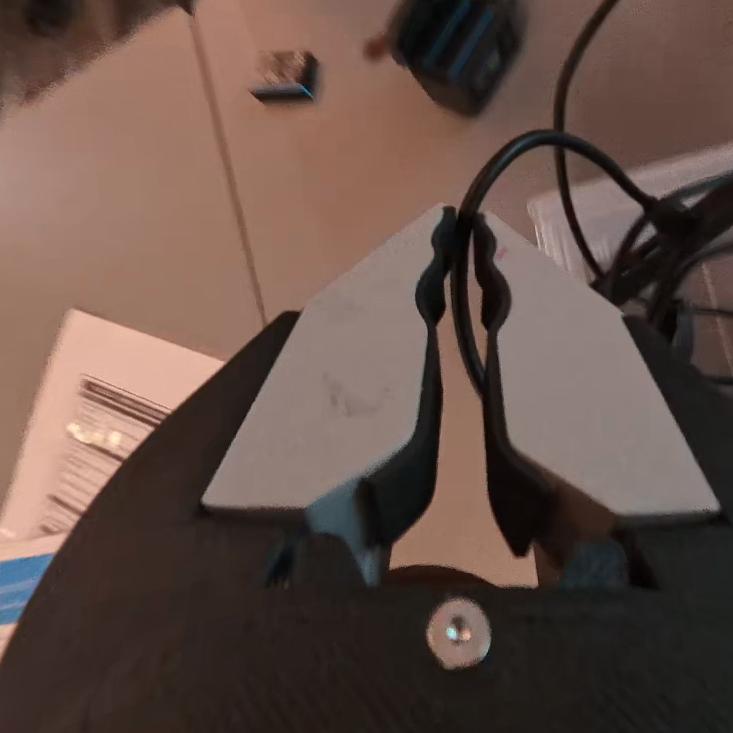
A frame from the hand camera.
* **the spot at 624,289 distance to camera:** 10.6 inches
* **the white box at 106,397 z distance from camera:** 21.3 inches
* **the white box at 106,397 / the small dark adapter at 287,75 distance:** 12.9 inches
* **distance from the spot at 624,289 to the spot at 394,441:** 9.5 inches
